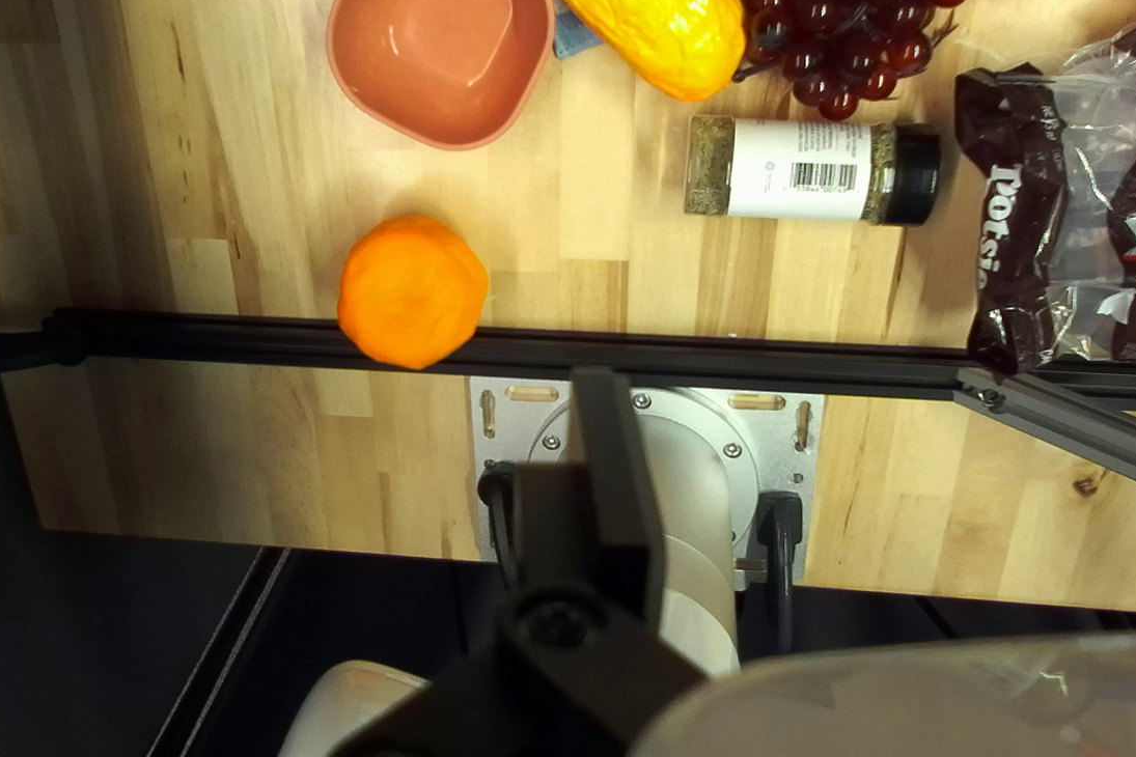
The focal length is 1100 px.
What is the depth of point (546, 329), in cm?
58.0
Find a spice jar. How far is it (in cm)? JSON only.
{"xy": [774, 169], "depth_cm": 47.3}
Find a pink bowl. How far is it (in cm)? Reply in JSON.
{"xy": [442, 21], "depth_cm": 49.7}
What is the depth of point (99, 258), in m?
0.604
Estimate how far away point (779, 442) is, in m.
0.587
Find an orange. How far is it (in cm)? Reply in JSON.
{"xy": [415, 274], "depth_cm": 51.7}
